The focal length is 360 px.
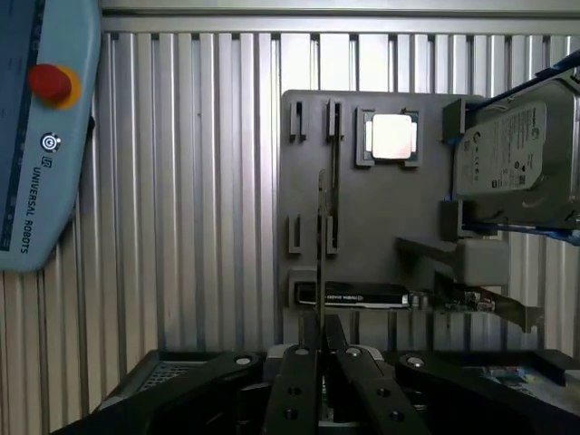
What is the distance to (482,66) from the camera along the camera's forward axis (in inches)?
14.37

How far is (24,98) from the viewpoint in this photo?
1.021 feet

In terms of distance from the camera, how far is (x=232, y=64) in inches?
14.19

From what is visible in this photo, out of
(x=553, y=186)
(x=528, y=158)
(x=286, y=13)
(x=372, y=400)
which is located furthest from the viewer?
(x=286, y=13)

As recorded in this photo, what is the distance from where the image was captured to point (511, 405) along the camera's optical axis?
0.258 ft

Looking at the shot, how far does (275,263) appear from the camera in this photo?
0.364 meters

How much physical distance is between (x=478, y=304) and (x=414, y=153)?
0.491 feet

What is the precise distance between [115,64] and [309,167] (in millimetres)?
220

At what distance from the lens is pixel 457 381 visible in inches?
3.51

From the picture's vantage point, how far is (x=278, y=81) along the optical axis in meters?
0.361

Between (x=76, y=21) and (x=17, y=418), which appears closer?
(x=76, y=21)

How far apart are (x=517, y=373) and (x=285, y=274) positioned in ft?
0.800

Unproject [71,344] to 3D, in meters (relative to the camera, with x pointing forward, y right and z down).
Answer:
(0.359, -0.222, 0.125)

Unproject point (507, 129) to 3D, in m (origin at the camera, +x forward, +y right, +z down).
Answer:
(0.273, 0.169, -0.072)

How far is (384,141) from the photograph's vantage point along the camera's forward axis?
1.122ft

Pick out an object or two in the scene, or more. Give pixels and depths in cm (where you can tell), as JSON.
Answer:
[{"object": "ram", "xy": [322, 236]}, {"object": "teach pendant", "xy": [46, 137], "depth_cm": 31.4}, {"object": "silver hard drive", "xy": [512, 154], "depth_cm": 26.7}, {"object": "square processor", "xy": [391, 139], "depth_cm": 34.2}]

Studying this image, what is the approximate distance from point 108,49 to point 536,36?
439 millimetres

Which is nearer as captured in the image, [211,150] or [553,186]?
[553,186]
